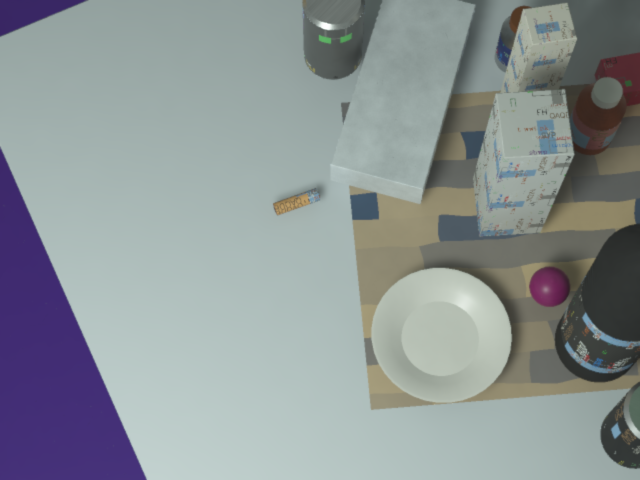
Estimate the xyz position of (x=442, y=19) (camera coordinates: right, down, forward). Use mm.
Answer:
(136, -245, 1474)

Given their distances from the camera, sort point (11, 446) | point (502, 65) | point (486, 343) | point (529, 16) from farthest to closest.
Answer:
point (11, 446) → point (502, 65) → point (486, 343) → point (529, 16)

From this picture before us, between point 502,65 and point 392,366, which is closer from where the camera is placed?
point 392,366

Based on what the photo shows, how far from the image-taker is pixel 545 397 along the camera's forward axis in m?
1.37

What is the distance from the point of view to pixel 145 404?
4.488 ft

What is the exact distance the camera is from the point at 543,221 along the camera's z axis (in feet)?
4.59

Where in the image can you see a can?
(333, 36)

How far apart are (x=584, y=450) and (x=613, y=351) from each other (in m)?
0.14

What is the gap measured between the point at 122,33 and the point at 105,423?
927 millimetres

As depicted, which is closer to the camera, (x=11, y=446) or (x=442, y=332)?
(x=442, y=332)

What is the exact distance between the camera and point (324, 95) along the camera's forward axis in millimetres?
1490

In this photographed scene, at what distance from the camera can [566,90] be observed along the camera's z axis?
149.1 cm

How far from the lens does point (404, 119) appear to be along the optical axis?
143.2cm

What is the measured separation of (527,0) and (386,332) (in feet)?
1.44

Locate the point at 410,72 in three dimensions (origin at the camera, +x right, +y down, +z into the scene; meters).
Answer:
(0.099, -0.184, 1.452)

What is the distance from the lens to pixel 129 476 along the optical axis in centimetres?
222.1

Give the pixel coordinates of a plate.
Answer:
(441, 335)

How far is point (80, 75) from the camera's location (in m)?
1.50

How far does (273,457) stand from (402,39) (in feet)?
1.57
